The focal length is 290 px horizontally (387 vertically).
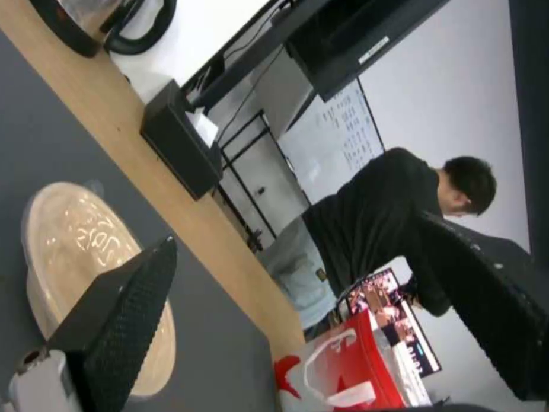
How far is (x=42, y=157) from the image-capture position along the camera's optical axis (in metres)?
0.387

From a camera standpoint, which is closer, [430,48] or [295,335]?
[295,335]

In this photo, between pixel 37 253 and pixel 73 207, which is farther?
pixel 73 207

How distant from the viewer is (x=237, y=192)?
3104mm

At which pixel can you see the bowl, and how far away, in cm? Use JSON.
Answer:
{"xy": [74, 251], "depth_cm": 33.4}

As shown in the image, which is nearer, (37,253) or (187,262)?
(37,253)

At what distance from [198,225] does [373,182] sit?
873 millimetres

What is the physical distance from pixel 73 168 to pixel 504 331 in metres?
0.512

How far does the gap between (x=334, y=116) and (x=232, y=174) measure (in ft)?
3.673

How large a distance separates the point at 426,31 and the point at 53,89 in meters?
2.888

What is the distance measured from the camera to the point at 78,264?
1.108ft

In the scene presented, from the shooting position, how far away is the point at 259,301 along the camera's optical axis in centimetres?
89.6

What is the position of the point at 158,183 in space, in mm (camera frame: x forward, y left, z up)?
(640, 260, 38)

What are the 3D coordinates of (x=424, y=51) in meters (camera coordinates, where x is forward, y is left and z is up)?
(2.599, -1.351, 1.044)

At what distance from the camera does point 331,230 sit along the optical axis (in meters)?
1.367

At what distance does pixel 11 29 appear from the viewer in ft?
1.428

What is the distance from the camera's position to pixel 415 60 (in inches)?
103.07

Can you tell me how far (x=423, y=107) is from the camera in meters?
2.776
